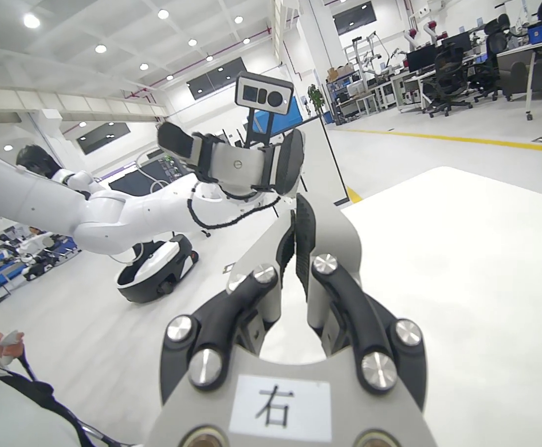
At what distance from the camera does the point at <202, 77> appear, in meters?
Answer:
5.741 meters.
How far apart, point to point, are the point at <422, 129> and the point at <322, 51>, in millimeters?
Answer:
2885 millimeters.
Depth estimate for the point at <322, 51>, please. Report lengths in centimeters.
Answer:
467.1 centimeters.
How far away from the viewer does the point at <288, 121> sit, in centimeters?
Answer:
209.3 centimeters.
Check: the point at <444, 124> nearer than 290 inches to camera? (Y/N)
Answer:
Y.
